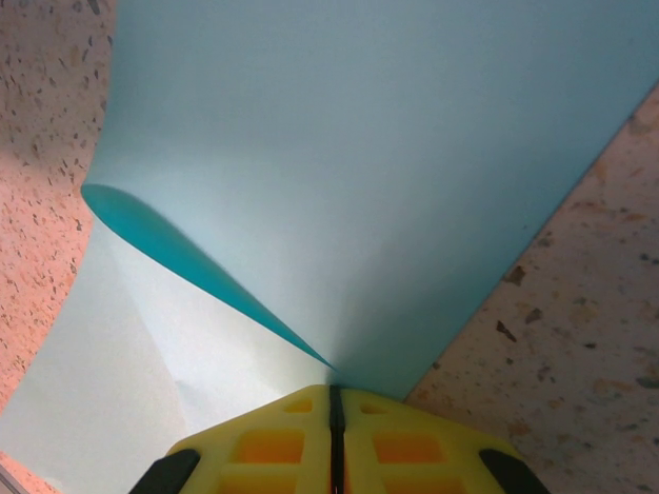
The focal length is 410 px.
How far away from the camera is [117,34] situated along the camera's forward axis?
0.300ft

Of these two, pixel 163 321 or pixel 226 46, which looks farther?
pixel 163 321

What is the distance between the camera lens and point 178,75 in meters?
0.086

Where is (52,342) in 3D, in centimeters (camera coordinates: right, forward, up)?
(-10.6, 15.6, -3.7)

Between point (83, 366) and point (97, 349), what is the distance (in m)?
0.016

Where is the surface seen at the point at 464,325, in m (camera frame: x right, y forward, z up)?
(0.024, 0.072, -0.014)

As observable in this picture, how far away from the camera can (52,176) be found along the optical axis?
0.121 m

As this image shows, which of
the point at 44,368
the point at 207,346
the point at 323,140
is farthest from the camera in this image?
the point at 44,368

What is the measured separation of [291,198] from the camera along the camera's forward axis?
8.2 cm

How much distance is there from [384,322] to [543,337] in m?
0.028

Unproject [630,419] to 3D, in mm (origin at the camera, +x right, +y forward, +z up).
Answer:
(47, 63, -27)

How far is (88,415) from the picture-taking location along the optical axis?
16.0cm

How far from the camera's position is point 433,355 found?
77mm

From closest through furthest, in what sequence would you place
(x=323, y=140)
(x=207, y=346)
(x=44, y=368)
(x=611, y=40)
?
(x=611, y=40)
(x=323, y=140)
(x=207, y=346)
(x=44, y=368)

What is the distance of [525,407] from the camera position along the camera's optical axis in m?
0.071

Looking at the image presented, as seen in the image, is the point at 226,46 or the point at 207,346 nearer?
the point at 226,46

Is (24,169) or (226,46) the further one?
(24,169)

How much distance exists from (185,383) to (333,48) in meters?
0.099

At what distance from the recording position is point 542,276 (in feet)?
0.207

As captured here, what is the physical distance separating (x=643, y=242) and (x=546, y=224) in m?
0.012

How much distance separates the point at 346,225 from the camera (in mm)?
77

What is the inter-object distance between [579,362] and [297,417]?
48 millimetres

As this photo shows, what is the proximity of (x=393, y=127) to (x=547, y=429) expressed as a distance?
5.8 cm
